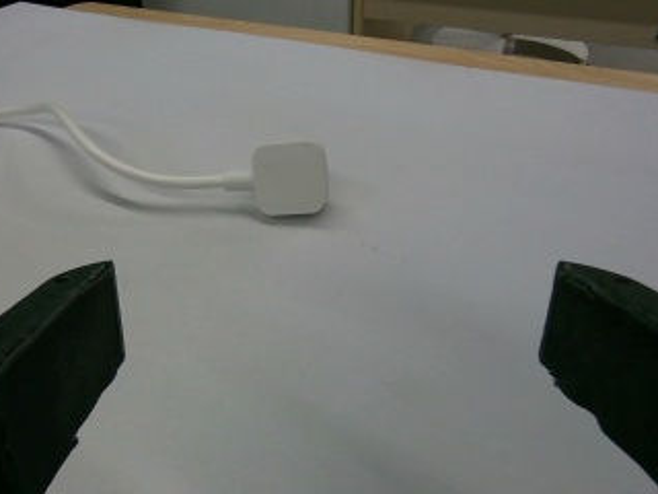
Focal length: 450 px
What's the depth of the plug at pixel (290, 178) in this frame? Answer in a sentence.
Its depth is about 21.9 cm.

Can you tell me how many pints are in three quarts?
There are six pints in three quarts.

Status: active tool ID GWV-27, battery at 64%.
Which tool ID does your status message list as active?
GWV-27

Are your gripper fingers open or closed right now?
My gripper fingers are open, with a wide gap between them.

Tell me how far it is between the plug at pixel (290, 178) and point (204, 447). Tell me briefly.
Straight line: 12.7 cm.

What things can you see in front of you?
A white square device with a cable, a white tabletop, and two dark gripper fingers

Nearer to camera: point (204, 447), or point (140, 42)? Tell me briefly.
point (204, 447)

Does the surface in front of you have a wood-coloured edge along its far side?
Yes, there is a wood-coloured edge along the far side.

